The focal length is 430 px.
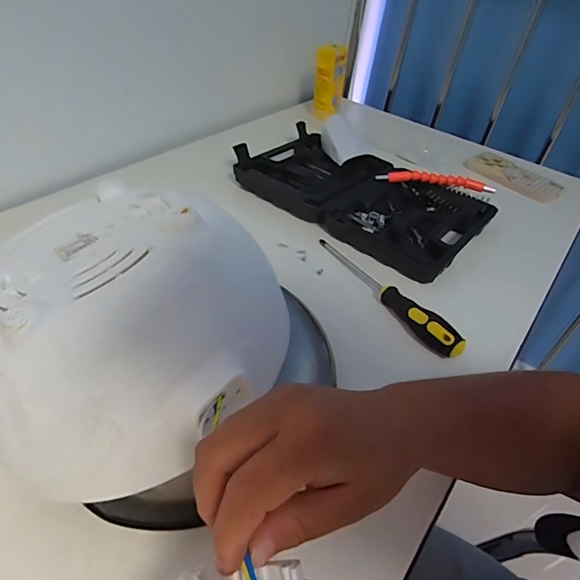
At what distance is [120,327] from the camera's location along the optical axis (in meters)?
0.231

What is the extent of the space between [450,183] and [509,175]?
0.196 meters

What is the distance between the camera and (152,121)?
3.478 feet

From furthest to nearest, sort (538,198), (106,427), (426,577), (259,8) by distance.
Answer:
1. (259,8)
2. (538,198)
3. (426,577)
4. (106,427)

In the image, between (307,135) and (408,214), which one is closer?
(408,214)

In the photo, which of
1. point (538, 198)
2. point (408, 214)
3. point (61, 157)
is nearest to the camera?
point (408, 214)

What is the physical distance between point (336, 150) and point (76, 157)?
0.733 metres

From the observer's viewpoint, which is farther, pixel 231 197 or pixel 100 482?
pixel 231 197

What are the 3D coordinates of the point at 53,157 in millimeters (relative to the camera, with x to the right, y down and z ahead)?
(-594, -332, 1077)

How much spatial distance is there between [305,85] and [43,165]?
0.680 m

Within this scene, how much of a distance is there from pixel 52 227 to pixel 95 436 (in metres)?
0.170

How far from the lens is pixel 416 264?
20.33 inches

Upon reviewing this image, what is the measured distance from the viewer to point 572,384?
0.324 metres

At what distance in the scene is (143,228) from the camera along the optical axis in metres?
0.283

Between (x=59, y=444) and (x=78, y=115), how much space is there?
100.1 centimetres

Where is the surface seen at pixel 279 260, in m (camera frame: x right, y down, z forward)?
(-0.013, -0.037, 0.541)

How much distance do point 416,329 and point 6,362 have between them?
0.355 m

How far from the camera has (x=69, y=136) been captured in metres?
1.055

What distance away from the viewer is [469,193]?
648 millimetres

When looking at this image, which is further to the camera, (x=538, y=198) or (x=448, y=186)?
(x=538, y=198)

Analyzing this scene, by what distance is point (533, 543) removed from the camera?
483mm

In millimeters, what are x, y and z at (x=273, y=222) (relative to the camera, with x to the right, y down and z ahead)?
(-23, -96, 607)

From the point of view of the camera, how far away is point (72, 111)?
1.009 metres
